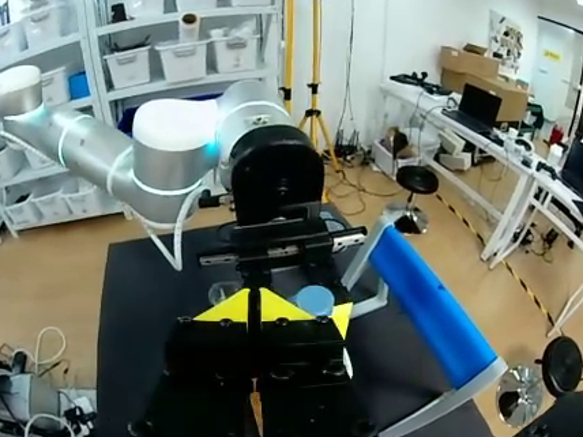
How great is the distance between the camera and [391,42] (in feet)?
7.67

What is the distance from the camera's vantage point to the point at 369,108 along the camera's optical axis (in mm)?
2708

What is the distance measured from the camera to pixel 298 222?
222 mm

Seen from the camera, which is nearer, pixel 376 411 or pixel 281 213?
pixel 281 213

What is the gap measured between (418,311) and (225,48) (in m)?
1.65

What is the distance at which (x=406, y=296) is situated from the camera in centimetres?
37.9

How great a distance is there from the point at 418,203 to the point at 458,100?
0.93m

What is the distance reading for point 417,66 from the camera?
102.08 inches

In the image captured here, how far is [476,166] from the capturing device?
2.78 m

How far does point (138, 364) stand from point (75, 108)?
1.62m

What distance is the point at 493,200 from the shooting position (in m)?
2.30

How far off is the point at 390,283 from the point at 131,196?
1.284 ft

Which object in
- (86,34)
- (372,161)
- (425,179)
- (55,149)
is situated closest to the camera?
(55,149)

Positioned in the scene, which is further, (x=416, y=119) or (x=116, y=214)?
(x=416, y=119)

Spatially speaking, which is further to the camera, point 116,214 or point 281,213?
point 116,214

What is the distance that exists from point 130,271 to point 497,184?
129.78 inches

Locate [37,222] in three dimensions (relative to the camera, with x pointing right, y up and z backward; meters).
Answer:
(-1.949, -0.095, -1.588)

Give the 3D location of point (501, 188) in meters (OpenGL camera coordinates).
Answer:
(2.271, 0.242, -2.462)

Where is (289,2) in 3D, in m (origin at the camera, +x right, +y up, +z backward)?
(0.026, 1.239, -1.319)

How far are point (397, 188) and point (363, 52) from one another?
4.252ft

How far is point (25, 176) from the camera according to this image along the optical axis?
1.38 metres

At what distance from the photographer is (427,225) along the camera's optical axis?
6.564 feet

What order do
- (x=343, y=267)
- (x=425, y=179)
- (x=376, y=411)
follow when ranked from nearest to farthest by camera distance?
1. (x=376, y=411)
2. (x=343, y=267)
3. (x=425, y=179)
